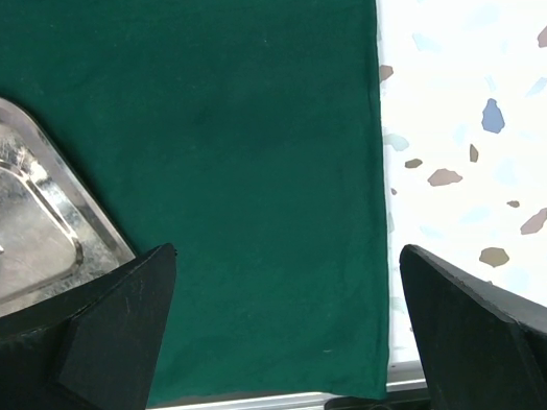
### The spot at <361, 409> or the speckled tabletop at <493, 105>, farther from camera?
spot at <361, 409>

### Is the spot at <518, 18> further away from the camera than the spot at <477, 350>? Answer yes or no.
yes

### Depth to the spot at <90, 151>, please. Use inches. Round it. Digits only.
10

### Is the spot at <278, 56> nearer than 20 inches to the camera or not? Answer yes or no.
yes

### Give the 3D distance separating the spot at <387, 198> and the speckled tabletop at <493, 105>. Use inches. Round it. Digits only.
3

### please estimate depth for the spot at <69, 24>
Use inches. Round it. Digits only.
9

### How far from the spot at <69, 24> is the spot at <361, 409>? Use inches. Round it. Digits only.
13

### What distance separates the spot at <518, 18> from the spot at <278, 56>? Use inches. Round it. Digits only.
5

